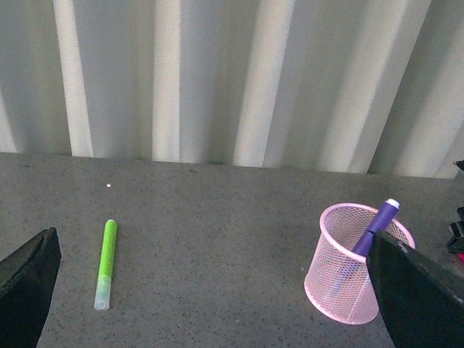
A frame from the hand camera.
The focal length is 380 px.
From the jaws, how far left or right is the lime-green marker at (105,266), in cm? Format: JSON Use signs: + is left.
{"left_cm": 9.0}

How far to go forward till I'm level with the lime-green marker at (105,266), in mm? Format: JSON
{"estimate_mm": 250}

